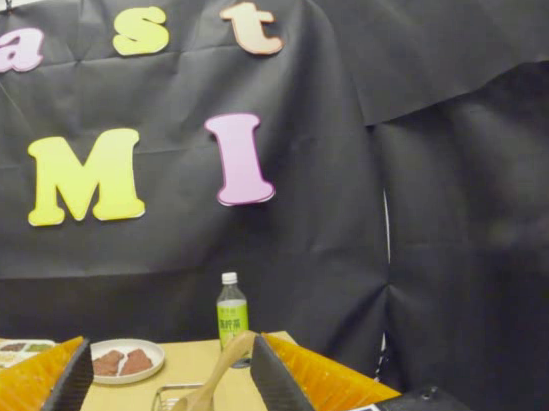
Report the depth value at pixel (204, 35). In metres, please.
0.971 m
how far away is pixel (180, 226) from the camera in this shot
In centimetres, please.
86.8 cm
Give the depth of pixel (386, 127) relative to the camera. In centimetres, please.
99.1 cm
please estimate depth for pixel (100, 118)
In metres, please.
0.846 m
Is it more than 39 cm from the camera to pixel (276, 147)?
Yes
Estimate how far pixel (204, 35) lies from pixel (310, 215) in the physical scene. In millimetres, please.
779 mm
